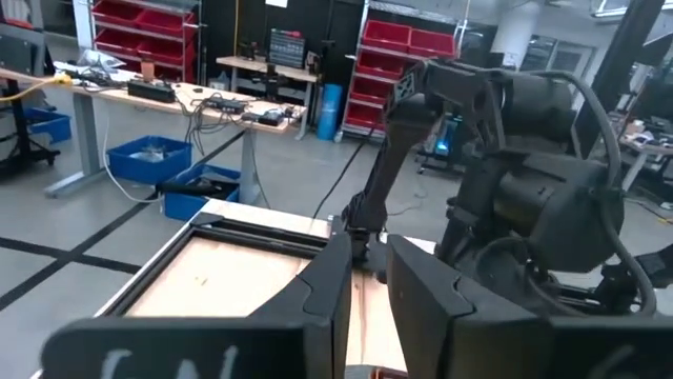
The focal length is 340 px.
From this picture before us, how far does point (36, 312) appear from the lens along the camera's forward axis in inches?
57.90

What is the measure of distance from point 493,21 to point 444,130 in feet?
5.211

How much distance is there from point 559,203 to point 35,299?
2060 mm

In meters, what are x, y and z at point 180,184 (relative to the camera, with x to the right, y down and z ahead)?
(-1.077, -0.054, 2.297)

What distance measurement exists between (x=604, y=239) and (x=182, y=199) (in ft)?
7.713

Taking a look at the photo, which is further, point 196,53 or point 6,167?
point 196,53

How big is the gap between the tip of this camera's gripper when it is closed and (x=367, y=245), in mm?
662

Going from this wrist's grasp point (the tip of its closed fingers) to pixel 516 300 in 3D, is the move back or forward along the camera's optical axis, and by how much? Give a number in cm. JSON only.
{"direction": "forward", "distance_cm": 14.9}

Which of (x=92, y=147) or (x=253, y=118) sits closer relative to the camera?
(x=253, y=118)

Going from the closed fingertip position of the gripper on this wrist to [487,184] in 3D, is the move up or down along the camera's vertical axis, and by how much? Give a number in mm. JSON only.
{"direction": "up", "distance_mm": 26}

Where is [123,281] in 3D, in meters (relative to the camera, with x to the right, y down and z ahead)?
(-1.096, 0.451, 1.714)

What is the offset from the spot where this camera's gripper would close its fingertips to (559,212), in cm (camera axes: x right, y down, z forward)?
(13.3, -0.6, 11.0)

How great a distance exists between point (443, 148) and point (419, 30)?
5.099ft

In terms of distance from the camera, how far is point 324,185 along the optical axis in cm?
328.6

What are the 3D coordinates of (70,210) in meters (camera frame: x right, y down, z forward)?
(-1.735, 0.112, 2.177)

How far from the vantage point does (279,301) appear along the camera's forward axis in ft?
0.212

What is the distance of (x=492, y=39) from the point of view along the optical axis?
442.4 cm

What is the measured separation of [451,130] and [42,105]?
4123mm

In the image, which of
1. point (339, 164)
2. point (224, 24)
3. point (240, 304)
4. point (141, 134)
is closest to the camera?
point (240, 304)

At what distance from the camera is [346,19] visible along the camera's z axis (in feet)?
14.215

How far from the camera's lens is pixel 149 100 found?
1.948 meters

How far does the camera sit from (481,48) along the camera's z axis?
444.1cm

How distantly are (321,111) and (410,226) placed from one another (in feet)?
7.562

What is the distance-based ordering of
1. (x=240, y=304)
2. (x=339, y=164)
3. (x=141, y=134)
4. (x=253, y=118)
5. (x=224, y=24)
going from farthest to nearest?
(x=224, y=24)
(x=339, y=164)
(x=141, y=134)
(x=253, y=118)
(x=240, y=304)

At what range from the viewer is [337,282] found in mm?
73

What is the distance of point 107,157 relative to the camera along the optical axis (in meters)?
2.576
